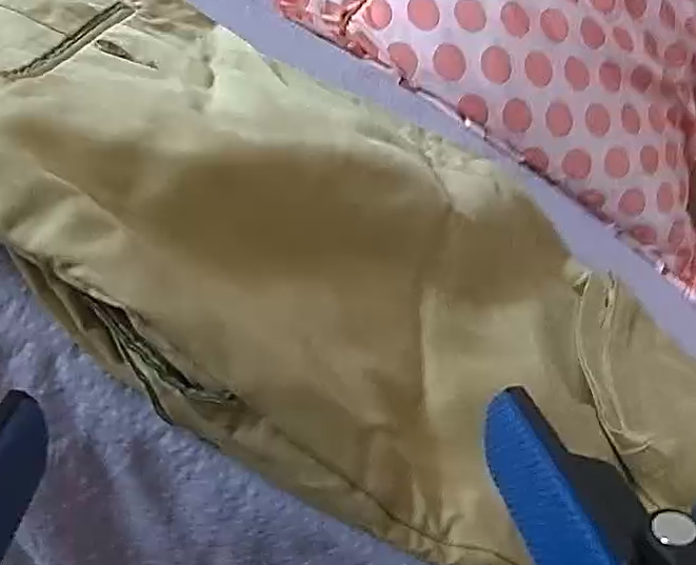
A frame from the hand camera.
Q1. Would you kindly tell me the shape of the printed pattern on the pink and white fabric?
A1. The printed pattern is made of round dots.

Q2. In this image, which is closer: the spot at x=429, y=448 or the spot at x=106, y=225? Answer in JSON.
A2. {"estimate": "spot at x=106, y=225"}

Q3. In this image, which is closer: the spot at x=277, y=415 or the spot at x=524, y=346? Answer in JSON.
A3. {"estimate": "spot at x=277, y=415"}

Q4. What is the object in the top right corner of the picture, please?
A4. Pink polka-dot fabric with a ruffled edge

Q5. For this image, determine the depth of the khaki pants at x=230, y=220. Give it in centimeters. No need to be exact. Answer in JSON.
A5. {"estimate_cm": 17}

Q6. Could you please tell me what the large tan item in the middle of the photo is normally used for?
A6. It is a garment, normally worn as clothing.

